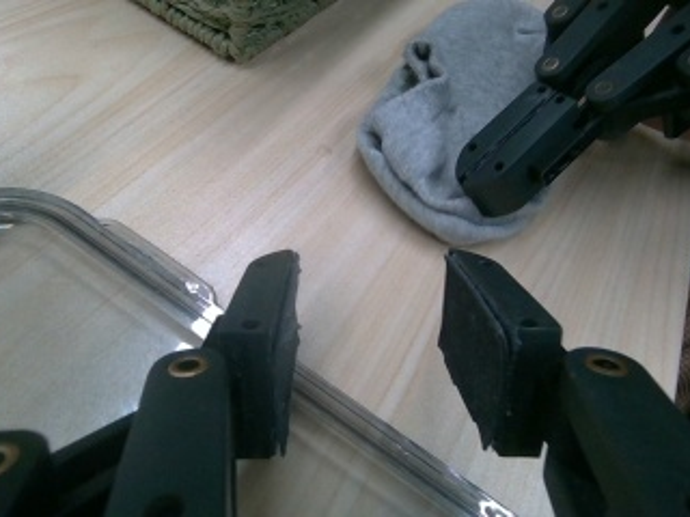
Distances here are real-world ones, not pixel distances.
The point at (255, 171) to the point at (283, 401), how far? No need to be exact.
Approx. 0.10m
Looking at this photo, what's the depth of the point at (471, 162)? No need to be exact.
Approx. 0.16m
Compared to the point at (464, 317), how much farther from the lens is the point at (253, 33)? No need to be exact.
Approx. 0.09m
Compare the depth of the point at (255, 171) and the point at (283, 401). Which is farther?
The point at (255, 171)
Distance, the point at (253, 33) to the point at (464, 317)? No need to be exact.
Approx. 0.15m
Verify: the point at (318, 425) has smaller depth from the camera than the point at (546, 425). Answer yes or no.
No
